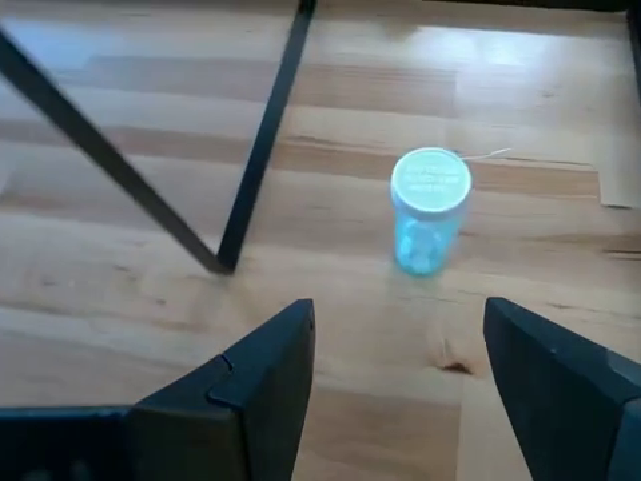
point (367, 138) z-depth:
23.3cm.
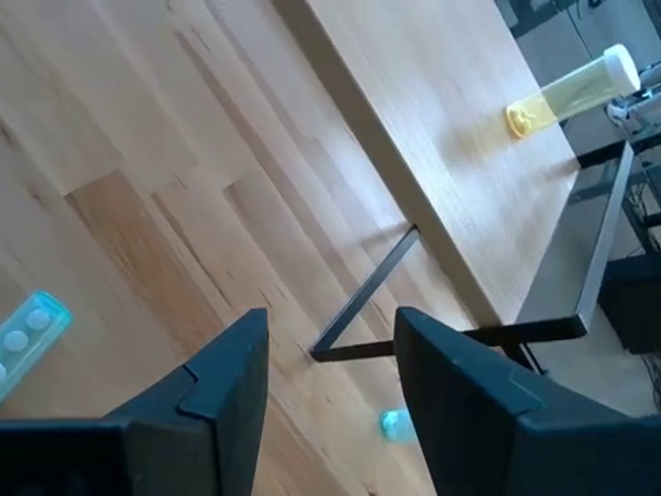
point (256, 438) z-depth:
8.6cm.
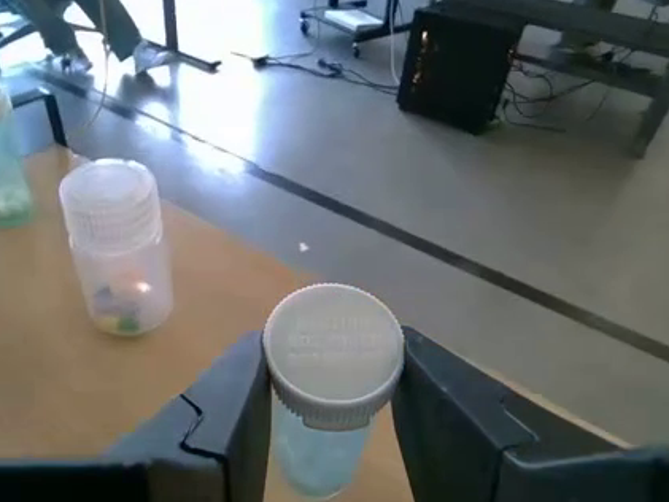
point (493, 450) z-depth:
6.3cm.
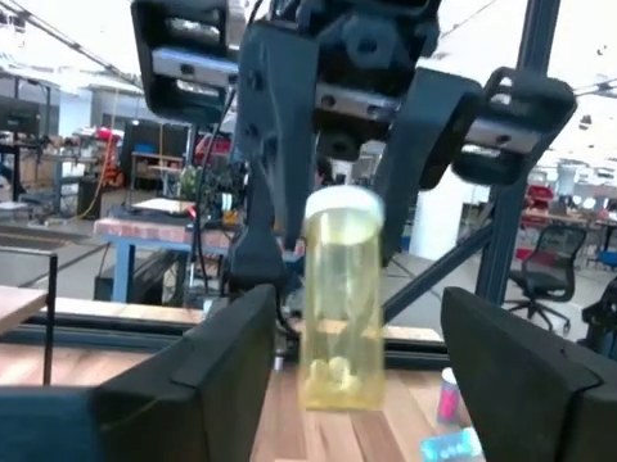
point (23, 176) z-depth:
483.6cm.
